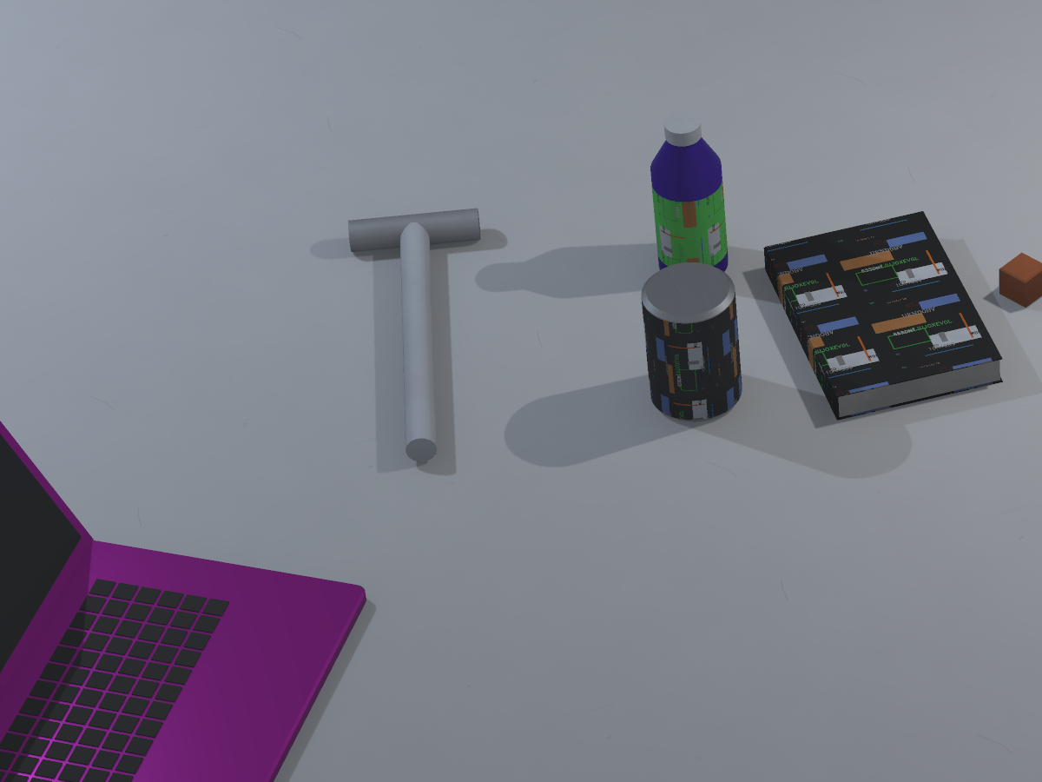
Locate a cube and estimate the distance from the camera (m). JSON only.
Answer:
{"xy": [1021, 280], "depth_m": 3.287}

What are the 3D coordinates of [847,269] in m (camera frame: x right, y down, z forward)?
(0.267, -0.099, 3.322)

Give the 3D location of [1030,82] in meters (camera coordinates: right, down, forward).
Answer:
(0.444, -0.268, 3.534)

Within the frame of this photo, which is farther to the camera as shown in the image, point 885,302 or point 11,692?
point 885,302

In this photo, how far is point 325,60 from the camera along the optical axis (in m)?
3.655

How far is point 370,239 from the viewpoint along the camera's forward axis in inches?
134.70

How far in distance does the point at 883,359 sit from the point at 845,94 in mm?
392

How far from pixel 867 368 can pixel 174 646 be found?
598 millimetres

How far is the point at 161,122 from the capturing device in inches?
141.93

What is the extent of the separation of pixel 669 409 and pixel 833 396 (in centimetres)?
13.1

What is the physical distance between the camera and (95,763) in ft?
9.786

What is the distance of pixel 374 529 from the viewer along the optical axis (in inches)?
124.78

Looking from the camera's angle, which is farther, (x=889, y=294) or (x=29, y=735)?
(x=889, y=294)

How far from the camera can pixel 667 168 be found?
3300 millimetres

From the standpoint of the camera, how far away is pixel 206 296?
3411 millimetres

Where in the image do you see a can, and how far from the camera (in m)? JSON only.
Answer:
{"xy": [692, 341], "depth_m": 3.174}

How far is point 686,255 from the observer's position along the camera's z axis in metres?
3.344

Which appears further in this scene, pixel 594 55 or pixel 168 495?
pixel 594 55

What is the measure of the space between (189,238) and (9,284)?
0.159 metres
